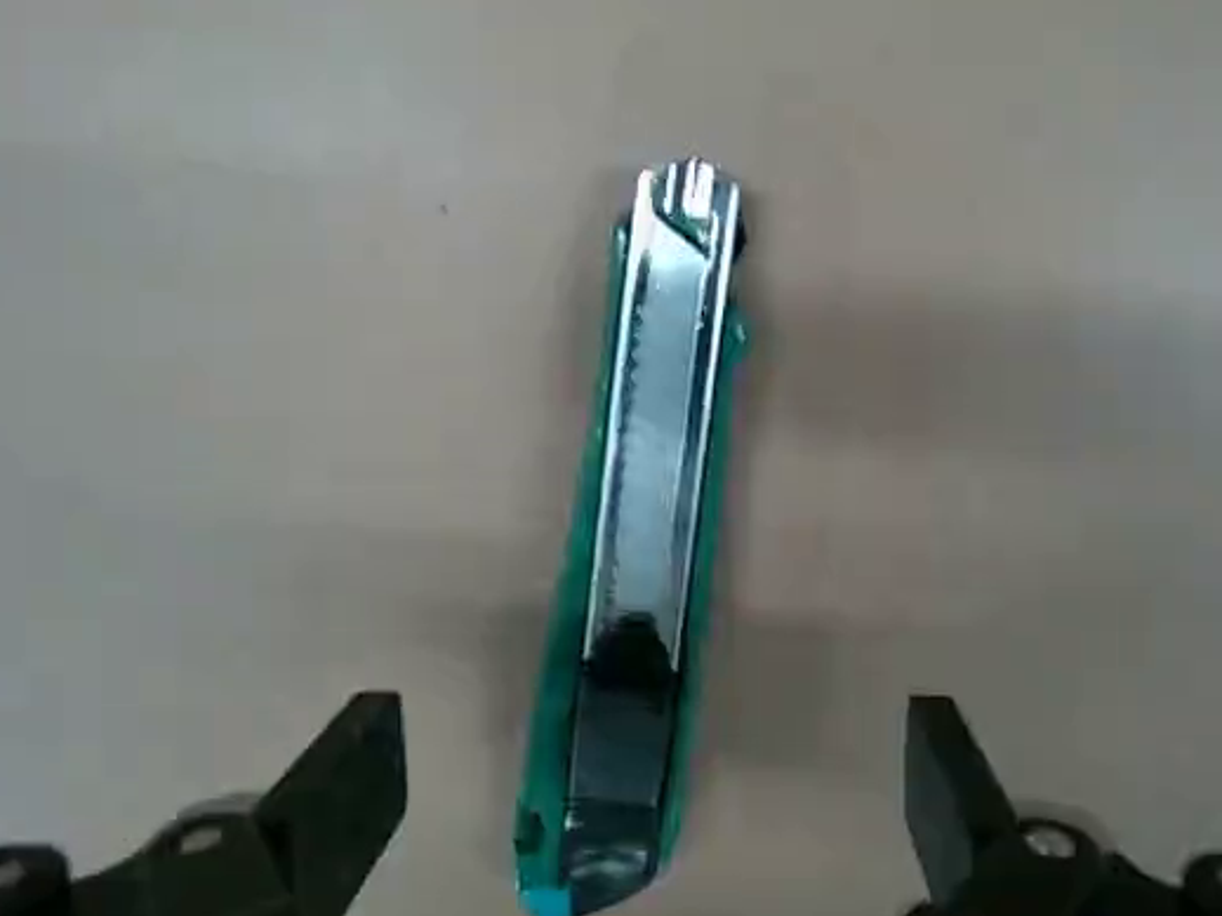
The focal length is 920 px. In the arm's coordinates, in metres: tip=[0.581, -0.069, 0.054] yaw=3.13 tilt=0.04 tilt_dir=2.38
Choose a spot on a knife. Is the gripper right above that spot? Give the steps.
Knife: at (639, 545)
Spot straight below the gripper: (666, 629)
Offset right in the image: about -0.005 m
Offset up in the image: about 0.018 m
Image right, in the arm's axes = (cos(yaw), sin(yaw)) = (cos(3.13), sin(3.13)) = (-1.000, 0.012)
Image up, in the arm's axes = (-sin(yaw), cos(yaw)) = (-0.012, -1.000)
Move = offset right * image right + offset up * image up = -0.005 * (-1.000, 0.012) + 0.018 * (-0.012, -1.000) = (0.005, -0.018) m
Goal = tip + move = (0.581, -0.069) + (0.005, -0.018) = (0.586, -0.087) m
Length of the move = sqrt(0.005^2 + (-0.018)^2) = 0.019 m
Lined up (within 0.02 m)? 0.019 < 0.02, so yes
